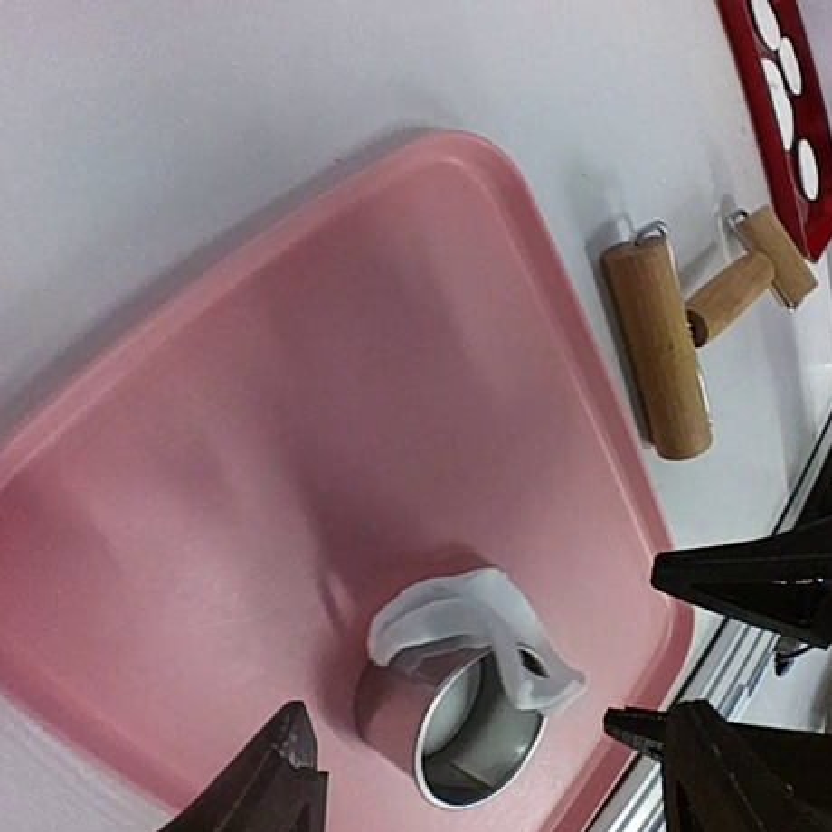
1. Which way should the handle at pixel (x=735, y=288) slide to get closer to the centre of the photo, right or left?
Left
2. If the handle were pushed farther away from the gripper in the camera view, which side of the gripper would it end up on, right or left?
Right
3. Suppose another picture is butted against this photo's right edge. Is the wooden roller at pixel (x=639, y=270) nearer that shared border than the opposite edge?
Yes
